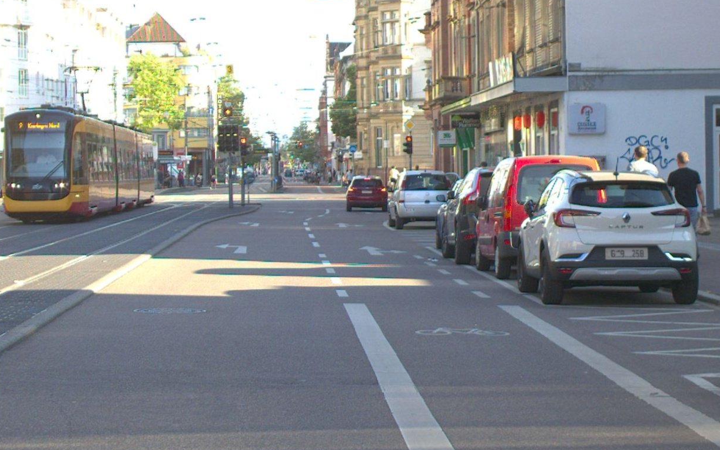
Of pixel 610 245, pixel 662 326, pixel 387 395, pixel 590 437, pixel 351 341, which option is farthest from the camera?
pixel 610 245

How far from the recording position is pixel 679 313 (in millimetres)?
23044

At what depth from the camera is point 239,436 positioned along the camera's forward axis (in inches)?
462

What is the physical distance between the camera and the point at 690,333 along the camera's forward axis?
20351 mm

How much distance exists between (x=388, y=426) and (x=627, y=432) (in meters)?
1.46

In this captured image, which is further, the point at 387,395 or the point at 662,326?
the point at 662,326

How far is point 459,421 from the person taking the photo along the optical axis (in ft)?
42.0

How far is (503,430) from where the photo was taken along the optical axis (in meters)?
12.3

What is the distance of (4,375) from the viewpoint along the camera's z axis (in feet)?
49.4

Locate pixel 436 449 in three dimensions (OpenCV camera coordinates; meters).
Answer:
(0.43, 1.25, 11.32)

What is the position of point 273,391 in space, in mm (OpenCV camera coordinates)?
(-618, 1183, 14425)

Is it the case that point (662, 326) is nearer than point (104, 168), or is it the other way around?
point (662, 326)

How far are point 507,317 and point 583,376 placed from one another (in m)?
6.39

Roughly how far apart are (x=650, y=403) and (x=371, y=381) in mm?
2212

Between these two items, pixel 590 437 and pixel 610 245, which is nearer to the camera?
pixel 590 437

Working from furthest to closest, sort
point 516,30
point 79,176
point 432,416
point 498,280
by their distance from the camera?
1. point 516,30
2. point 79,176
3. point 498,280
4. point 432,416

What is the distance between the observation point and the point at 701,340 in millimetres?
19639

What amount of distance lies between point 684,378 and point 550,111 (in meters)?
45.0

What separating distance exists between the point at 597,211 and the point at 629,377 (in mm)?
7506

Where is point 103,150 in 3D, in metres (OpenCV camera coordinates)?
(-7.88, -2.27, 61.71)

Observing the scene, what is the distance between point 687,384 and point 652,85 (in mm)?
39466

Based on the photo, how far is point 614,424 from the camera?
12707 mm

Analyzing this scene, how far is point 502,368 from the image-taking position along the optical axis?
1672cm
